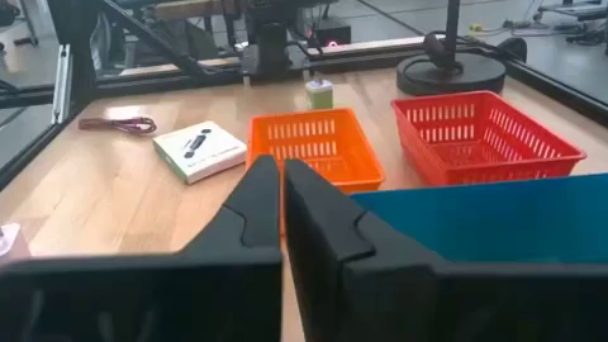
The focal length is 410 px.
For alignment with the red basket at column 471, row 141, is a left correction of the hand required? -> Nope
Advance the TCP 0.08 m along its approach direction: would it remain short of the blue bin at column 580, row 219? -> Yep
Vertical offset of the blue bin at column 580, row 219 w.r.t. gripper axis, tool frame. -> 0.115 m down
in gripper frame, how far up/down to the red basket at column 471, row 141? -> 0.138 m down
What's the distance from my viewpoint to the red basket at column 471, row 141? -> Roughly 0.465 m
